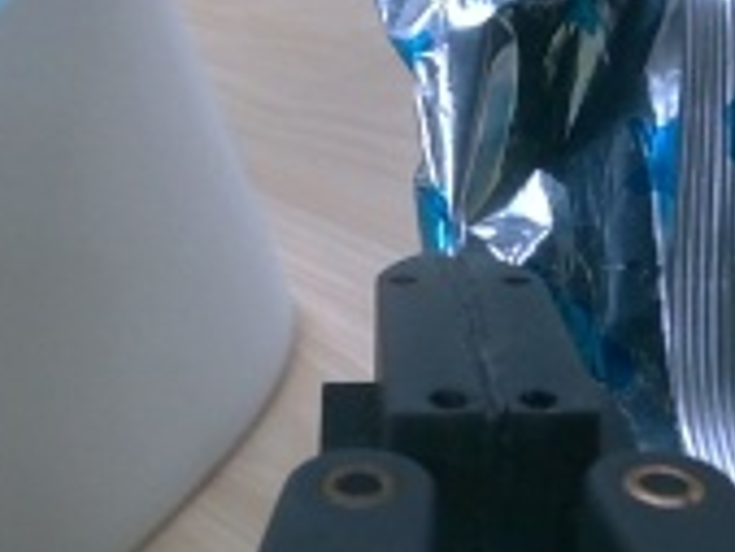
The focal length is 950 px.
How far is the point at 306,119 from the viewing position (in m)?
0.401

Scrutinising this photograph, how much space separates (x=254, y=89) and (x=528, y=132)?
0.311m

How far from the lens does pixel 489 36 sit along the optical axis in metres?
0.131

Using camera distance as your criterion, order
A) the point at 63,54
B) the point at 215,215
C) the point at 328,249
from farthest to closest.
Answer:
the point at 328,249 > the point at 215,215 > the point at 63,54

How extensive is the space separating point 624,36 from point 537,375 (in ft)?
0.227

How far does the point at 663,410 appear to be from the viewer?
0.419 ft

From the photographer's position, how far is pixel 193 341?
25.4 cm

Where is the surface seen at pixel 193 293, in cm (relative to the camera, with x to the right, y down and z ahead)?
(-4.6, 0.5, 25.0)

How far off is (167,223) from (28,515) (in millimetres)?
79

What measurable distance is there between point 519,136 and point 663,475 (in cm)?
7.1

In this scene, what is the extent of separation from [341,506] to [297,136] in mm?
333

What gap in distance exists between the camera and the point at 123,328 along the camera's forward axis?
232 millimetres

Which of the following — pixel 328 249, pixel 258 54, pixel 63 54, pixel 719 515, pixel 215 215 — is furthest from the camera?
pixel 258 54

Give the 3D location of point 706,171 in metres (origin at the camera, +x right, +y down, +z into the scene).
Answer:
(0.047, -0.014, 0.130)

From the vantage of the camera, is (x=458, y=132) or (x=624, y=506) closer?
(x=624, y=506)

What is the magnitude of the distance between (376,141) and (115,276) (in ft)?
0.566

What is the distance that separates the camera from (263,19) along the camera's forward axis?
47.8 centimetres

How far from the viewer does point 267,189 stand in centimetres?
37.2

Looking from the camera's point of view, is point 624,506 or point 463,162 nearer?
point 624,506

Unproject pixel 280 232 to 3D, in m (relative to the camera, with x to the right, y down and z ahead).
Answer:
(-0.032, -0.016, 0.350)

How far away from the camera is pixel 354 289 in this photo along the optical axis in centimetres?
31.8

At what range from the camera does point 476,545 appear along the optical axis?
8.0 cm

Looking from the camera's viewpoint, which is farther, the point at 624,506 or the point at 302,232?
the point at 302,232
